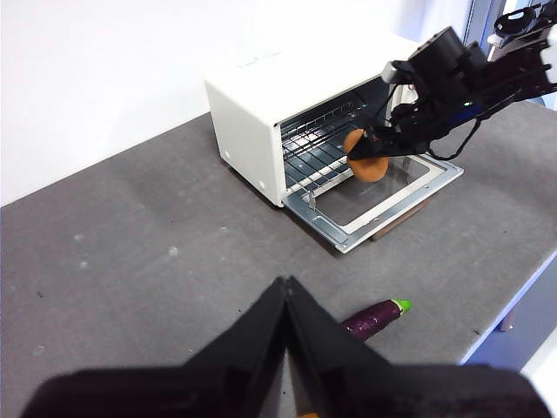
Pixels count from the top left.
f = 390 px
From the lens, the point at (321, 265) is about twenty-five inches away.
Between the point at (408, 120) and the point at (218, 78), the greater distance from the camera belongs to the point at (218, 78).
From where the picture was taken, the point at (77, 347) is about twenty-two inches away.
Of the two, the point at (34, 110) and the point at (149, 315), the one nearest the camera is the point at (149, 315).
